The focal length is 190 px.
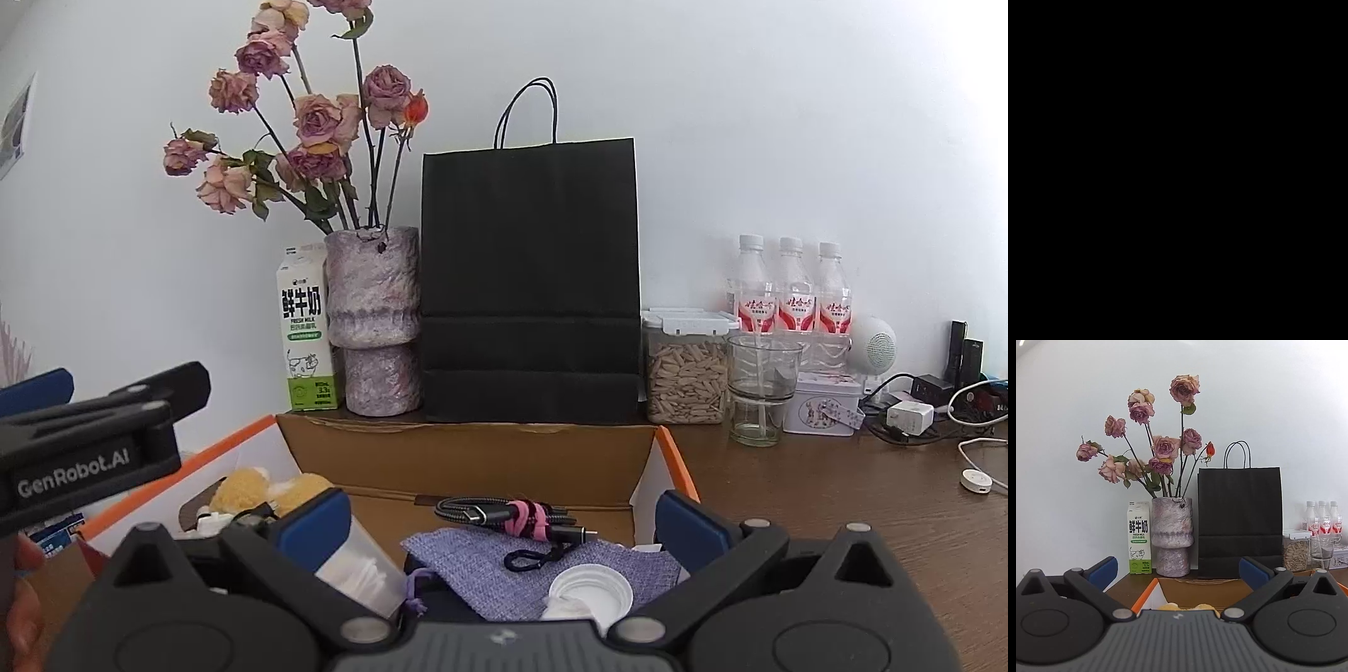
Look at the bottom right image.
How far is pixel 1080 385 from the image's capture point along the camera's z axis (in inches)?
29.51

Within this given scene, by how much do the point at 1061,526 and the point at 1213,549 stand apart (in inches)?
26.48

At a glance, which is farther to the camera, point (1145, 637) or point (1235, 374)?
point (1235, 374)

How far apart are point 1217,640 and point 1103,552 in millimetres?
752

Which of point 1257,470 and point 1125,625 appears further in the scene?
point 1257,470

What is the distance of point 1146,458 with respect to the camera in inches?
27.18

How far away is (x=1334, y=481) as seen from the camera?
59.0 centimetres

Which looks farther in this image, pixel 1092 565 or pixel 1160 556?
pixel 1092 565

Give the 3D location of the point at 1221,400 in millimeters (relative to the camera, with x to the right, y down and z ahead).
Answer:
(156, -417, 660)

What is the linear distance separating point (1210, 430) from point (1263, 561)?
48.9 centimetres

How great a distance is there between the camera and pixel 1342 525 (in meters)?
0.571

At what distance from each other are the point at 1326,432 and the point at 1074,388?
1.245m

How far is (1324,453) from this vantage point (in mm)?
599

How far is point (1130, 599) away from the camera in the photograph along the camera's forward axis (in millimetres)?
395

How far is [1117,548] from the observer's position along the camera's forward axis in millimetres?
698

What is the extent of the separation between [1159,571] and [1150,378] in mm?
784

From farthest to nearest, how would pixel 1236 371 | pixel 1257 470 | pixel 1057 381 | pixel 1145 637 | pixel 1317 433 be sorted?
pixel 1057 381 > pixel 1236 371 > pixel 1317 433 > pixel 1257 470 > pixel 1145 637

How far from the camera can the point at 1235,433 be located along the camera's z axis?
65.0cm

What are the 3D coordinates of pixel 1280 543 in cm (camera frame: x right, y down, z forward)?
(29.2, 11.1, 50.6)

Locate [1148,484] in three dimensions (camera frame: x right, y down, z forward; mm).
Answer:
(-101, -63, 560)

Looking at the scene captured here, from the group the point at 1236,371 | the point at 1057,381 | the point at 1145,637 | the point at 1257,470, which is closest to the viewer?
the point at 1145,637

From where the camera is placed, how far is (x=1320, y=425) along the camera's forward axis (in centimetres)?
60.2

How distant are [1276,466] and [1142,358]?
0.789 m
